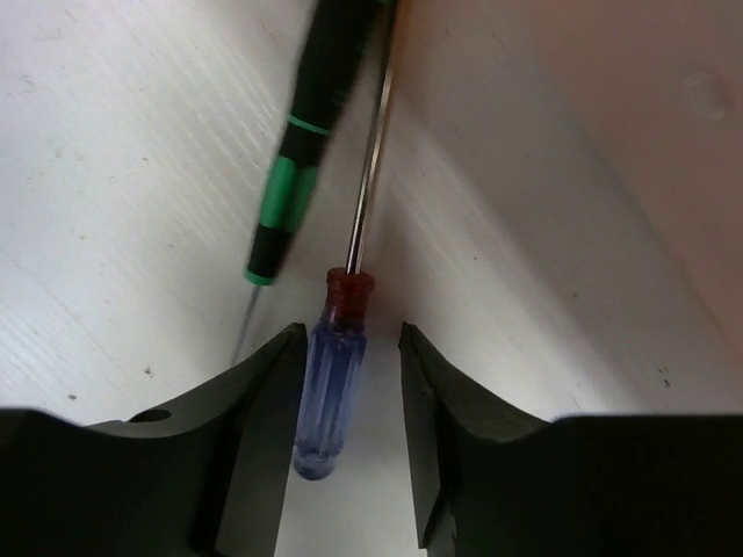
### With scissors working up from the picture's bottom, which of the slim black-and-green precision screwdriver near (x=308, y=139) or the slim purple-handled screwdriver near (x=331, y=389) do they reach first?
the slim purple-handled screwdriver

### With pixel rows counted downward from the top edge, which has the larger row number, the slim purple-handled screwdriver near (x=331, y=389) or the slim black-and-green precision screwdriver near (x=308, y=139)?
the slim purple-handled screwdriver

